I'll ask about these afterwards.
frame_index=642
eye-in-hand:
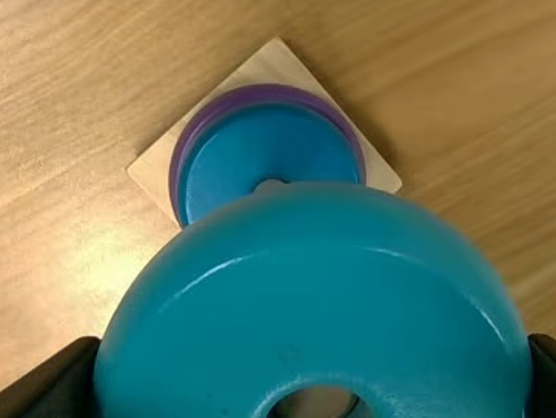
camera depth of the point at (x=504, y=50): 266 mm
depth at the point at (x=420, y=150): 275 mm
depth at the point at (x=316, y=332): 80 mm
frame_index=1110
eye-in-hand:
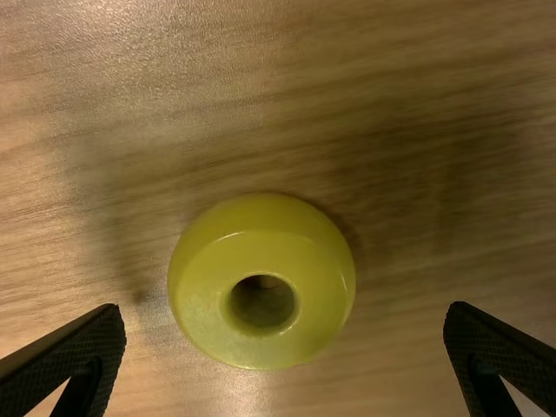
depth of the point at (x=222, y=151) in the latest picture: 87 mm
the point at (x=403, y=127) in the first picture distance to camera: 272 mm
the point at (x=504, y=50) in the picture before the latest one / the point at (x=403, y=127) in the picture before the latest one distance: 59 mm
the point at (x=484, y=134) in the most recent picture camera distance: 88 mm
